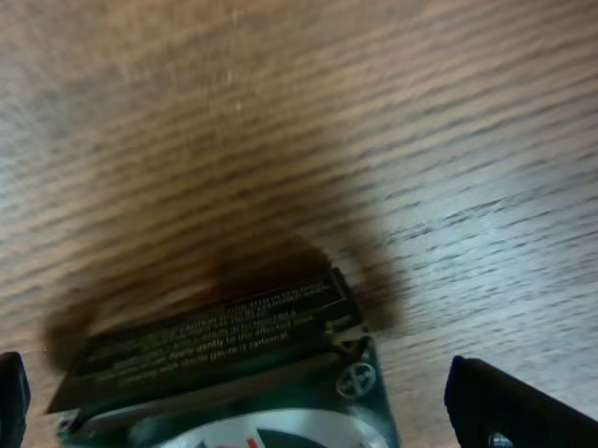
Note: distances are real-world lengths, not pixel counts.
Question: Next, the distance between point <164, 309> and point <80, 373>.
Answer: approximately 2.2cm

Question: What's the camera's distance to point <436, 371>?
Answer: approximately 12.1cm

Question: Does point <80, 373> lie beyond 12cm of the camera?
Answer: no

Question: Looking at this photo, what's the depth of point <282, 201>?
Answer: approximately 9.4cm

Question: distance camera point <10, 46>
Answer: approximately 7.2cm

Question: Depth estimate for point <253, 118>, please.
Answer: approximately 8.5cm

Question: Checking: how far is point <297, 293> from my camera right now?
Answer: approximately 9.6cm

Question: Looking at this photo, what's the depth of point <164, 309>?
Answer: approximately 9.9cm

